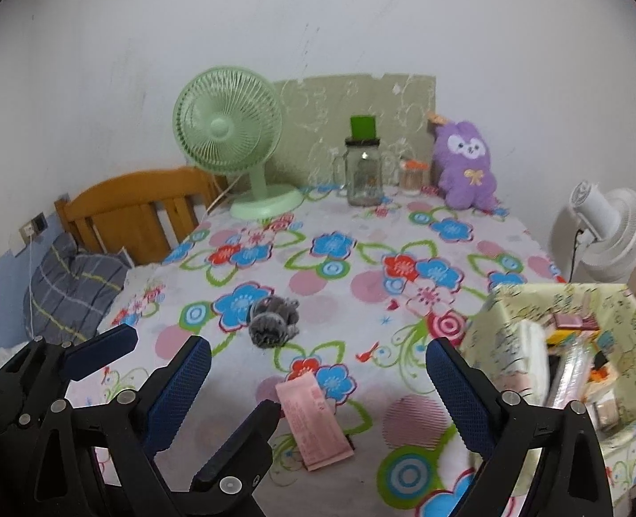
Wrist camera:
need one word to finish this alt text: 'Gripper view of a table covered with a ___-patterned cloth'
floral
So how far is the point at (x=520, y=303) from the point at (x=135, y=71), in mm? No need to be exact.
997 mm
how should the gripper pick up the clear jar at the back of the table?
gently by its sides, kept upright
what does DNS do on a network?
translates domain names to IP addresses
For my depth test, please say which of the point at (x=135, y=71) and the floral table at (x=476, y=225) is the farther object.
the point at (x=135, y=71)
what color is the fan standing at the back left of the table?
light green
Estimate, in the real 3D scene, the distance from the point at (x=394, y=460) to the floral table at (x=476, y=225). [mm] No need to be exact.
435 mm
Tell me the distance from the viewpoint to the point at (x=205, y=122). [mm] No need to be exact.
410 mm
